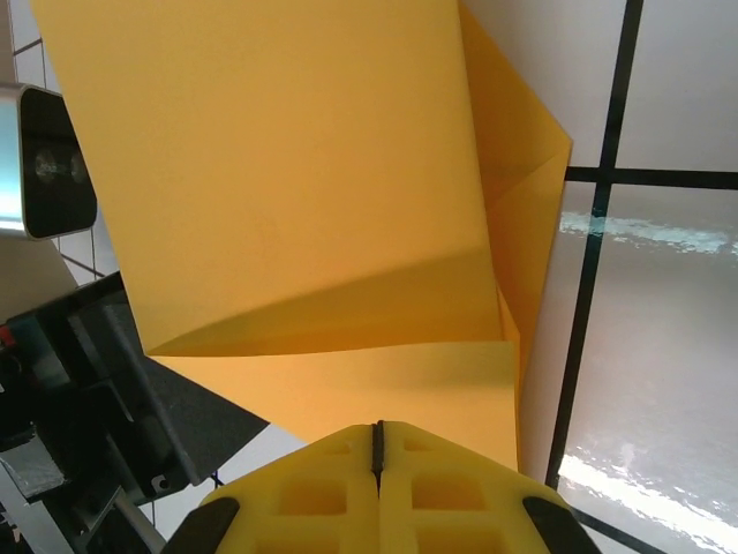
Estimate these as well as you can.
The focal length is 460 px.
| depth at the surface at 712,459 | 11.3 cm. |
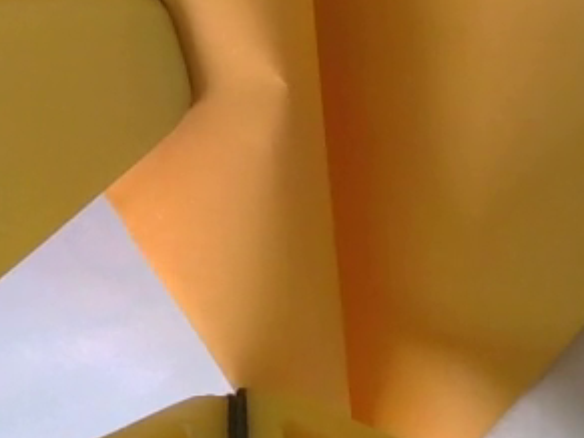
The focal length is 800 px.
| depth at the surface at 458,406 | 11.0 cm. |
